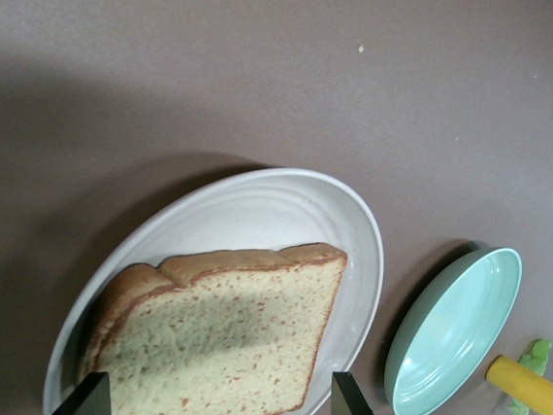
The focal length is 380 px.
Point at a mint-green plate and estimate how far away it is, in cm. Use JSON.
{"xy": [450, 328], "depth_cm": 41.0}
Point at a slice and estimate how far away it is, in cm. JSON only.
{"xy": [205, 340], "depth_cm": 18.4}
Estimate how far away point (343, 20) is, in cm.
18.5
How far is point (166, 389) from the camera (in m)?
0.183
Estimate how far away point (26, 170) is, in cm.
13.7
